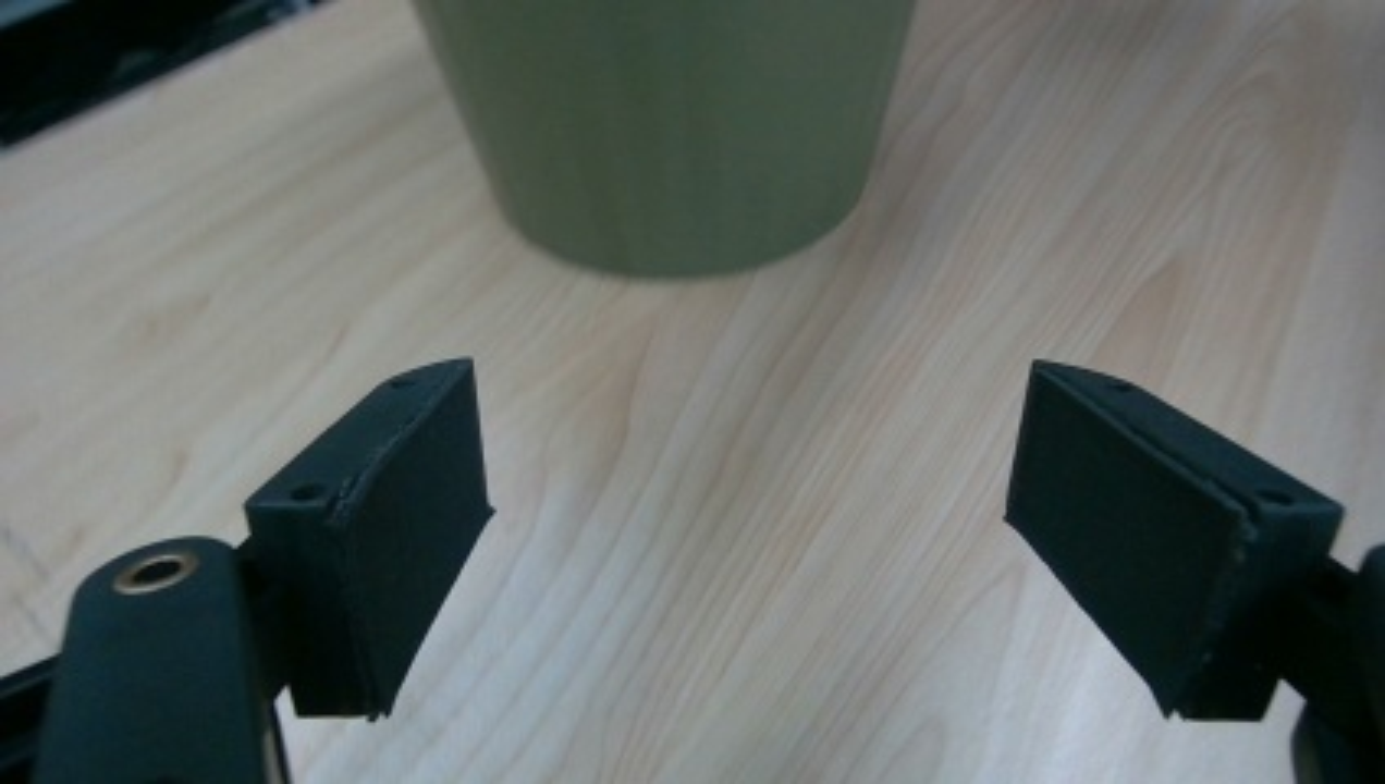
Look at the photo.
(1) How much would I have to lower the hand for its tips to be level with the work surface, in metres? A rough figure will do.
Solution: 0.09 metres
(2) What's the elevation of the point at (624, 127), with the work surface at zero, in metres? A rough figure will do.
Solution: 0.06 metres
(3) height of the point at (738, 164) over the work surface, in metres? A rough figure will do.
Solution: 0.05 metres
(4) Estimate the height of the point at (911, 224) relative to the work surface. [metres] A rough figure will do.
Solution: 0.00 metres
